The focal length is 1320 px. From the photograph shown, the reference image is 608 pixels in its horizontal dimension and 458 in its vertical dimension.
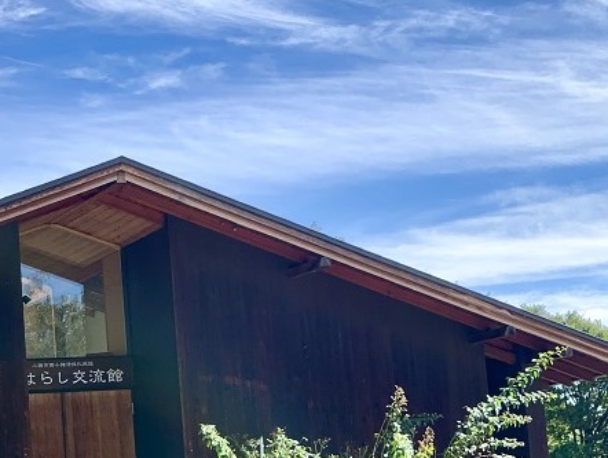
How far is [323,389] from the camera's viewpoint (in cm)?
1545

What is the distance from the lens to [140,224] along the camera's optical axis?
15.1 m

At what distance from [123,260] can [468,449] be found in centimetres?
456

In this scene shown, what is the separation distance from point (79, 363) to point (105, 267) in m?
1.28

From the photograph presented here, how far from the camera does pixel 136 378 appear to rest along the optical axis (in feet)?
49.1

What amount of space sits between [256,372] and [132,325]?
1.53 metres

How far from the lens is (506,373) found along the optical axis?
17.8 m

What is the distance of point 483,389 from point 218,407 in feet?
12.0

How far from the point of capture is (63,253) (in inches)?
592

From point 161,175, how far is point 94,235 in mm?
1715

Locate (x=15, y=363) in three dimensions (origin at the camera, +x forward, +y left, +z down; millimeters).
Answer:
(13628, 3005, 1404)

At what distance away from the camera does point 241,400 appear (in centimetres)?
1494

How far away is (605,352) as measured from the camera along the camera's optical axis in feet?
54.1

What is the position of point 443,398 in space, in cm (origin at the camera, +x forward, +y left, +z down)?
(1617, -172, 209)

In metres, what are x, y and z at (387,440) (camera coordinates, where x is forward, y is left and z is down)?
(15.26, -0.97, 2.47)

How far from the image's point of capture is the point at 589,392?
37.1 meters

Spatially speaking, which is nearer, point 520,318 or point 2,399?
point 2,399

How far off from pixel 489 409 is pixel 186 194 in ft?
13.8

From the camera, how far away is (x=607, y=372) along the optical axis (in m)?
17.6
